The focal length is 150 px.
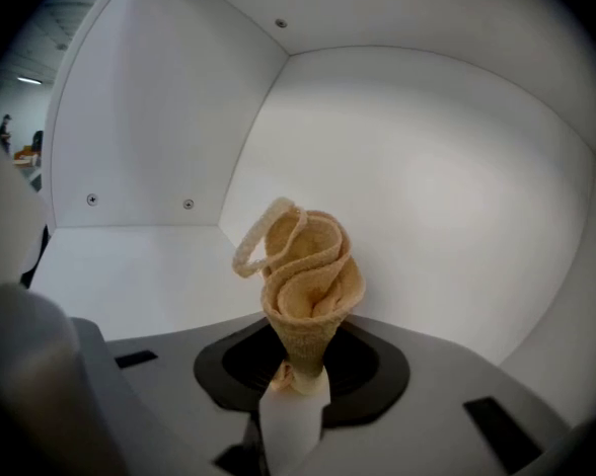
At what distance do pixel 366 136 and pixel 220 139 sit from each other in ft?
0.620

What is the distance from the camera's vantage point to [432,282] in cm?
8.4

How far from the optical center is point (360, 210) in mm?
116

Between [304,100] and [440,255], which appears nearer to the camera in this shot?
[440,255]

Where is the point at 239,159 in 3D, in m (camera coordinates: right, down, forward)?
(-0.091, -0.122, 0.215)

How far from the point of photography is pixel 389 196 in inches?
4.00

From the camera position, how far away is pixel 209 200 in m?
0.222

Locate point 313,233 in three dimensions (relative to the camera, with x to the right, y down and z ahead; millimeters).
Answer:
(10, -3, 94)

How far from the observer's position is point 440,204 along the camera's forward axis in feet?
0.261

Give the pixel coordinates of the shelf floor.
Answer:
(133, 275)

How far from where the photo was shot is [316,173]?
0.138 m

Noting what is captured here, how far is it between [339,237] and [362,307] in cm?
7.2

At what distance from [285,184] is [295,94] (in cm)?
12.0

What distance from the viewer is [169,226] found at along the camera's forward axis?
19.1cm

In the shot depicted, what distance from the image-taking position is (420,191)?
0.287 ft

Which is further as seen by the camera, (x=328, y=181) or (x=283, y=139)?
(x=283, y=139)

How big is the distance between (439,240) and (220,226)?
289 millimetres

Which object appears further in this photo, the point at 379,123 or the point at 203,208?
the point at 203,208

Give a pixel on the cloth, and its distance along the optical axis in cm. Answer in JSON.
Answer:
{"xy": [304, 272], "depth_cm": 8.1}
